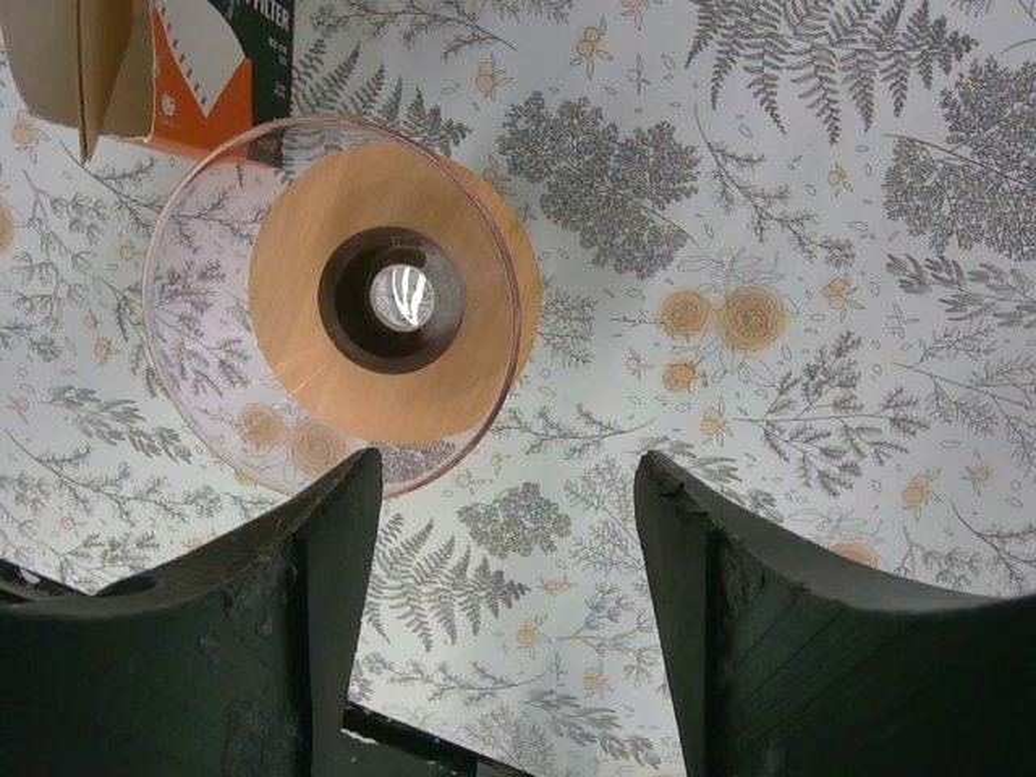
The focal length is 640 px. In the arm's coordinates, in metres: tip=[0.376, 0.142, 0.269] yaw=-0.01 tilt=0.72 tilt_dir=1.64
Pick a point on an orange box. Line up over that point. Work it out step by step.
Orange box: at (174, 76)
Spot straight below the gripper: (537, 351)
Error right in the image ≈ -0.154 m
Error up in the image ≈ 0.132 m
Image right, in the arm's axes = (cos(yaw), sin(yaw)) = (cos(-0.01), sin(-0.01)) = (1.000, -0.010)
Image up, in the arm's axes = (-sin(yaw), cos(yaw)) = (0.010, 1.000)
Move = error right × image right + error up × image up = -0.154 × (1.000, -0.010) + 0.132 × (0.010, 1.000) = (-0.153, 0.134) m
New position = tip + move = (0.376, 0.142) + (-0.153, 0.134) = (0.223, 0.276) m
Distance to move = √((-0.153)² + 0.134²) = 0.203 m
Lined up before moving (within 0.02 m)? 0.203 ≥ 0.02, so no
